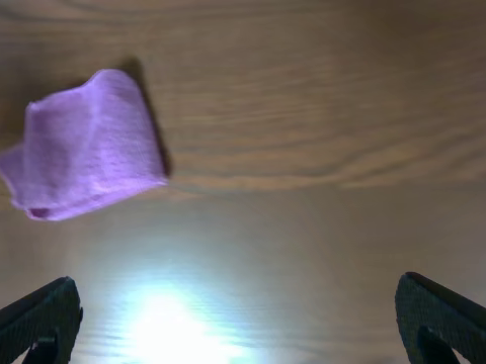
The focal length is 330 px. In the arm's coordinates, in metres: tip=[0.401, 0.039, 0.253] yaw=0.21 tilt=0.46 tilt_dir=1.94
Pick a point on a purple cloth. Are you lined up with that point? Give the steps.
Purple cloth: pixel (84, 162)
Going straight down, the gripper lands at: (251, 220)
Gap right in the picture: about -0.161 m
Gap up in the picture: about 0.059 m
Picture right, in the arm's axes = (cos(yaw), sin(yaw)) = (cos(0.21), sin(0.21)) = (0.978, 0.208)
Picture up, in the arm's axes = (-sin(yaw), cos(yaw)) = (-0.208, 0.978)
Move = gap right * picture right + gap up * picture up = -0.161 * (0.978, 0.208) + 0.059 * (-0.208, 0.978) = (-0.170, 0.024) m
Target = tip + move = (0.401, 0.039) + (-0.170, 0.024) = (0.231, 0.063) m
Length of the move = sqrt((-0.170)^2 + 0.024^2) = 0.172 m
Lined up (within 0.02 m)? 0.172 >= 0.02, so no
